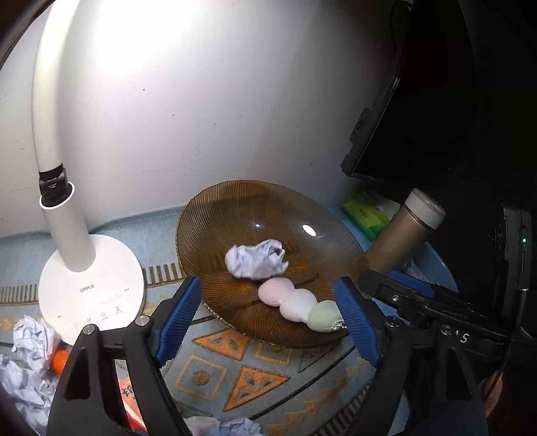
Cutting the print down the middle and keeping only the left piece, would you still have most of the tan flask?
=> no
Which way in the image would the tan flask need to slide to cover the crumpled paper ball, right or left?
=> left
